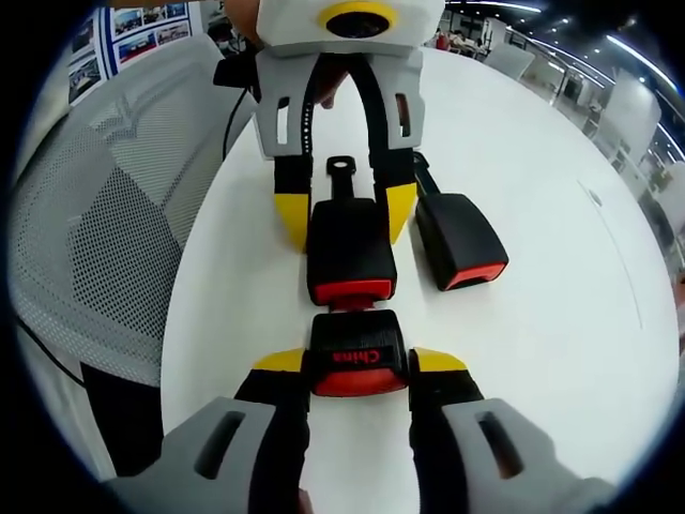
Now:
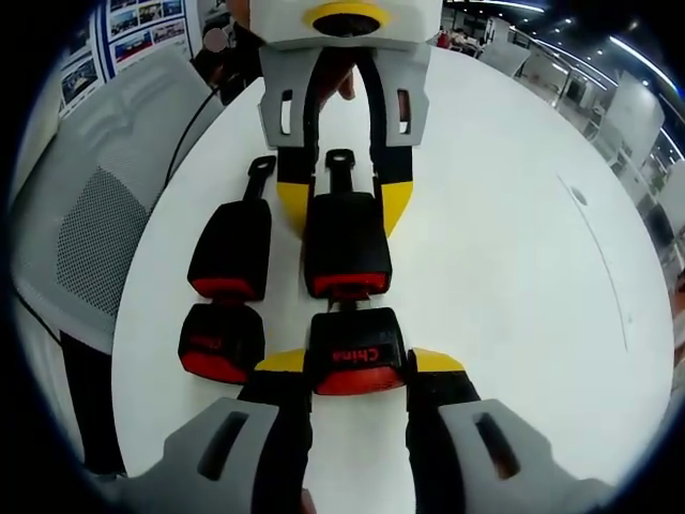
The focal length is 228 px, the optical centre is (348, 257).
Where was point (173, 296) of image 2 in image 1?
[258, 302]
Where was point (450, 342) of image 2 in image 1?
[534, 322]
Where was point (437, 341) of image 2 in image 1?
[526, 321]
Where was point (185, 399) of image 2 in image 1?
hidden
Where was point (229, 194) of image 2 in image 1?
hidden
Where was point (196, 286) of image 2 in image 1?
[321, 288]
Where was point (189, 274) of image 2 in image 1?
[313, 274]
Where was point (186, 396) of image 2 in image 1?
hidden
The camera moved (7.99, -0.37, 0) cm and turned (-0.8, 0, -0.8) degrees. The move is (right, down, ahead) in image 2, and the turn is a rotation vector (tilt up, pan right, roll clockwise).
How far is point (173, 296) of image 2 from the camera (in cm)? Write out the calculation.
Match in image 1: (258, 302)
Lens distortion: too large to triangulate
Estimated depth ≈ 14.1 cm
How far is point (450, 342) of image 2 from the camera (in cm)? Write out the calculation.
Match in image 1: (534, 322)
Lens distortion: too large to triangulate
Estimated depth ≈ 13.0 cm
